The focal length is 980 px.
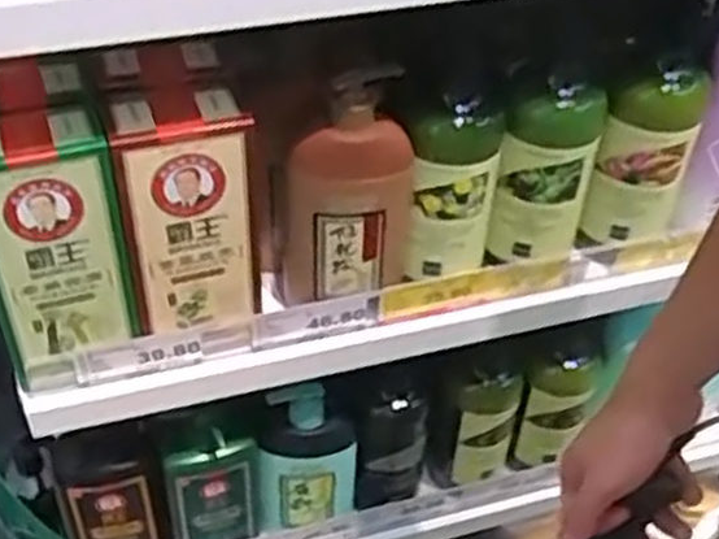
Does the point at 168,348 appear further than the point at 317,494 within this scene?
No

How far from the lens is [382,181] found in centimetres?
69.3

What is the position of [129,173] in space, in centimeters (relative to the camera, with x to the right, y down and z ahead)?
(-14.4, -5.9, 61.7)

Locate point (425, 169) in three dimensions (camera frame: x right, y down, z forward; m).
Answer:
(0.046, -0.070, 0.707)

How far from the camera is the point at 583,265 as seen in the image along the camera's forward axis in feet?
2.674

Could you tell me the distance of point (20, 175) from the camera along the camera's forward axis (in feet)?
1.930

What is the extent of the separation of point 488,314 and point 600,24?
24.6cm

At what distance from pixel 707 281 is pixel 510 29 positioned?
0.298 meters

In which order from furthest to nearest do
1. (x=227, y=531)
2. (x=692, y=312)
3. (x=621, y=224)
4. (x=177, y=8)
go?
(x=227, y=531)
(x=621, y=224)
(x=692, y=312)
(x=177, y=8)

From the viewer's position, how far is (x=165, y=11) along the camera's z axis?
0.534 m

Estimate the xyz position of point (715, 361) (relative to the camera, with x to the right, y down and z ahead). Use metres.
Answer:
(0.218, 0.057, 0.599)

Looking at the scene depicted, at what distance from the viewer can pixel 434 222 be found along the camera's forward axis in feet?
2.418

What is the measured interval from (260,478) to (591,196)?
1.273 feet

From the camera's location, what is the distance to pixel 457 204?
2.386 ft

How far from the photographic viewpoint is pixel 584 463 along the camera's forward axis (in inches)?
25.92

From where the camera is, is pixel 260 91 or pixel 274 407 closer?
pixel 260 91

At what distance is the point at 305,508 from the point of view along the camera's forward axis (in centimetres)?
92.6

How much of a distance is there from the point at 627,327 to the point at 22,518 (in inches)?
28.58

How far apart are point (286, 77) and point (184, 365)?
22.8 centimetres

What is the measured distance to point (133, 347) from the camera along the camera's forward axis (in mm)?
706

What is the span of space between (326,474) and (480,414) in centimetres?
16.1

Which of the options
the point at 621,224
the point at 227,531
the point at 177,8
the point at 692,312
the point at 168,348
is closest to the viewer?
the point at 177,8
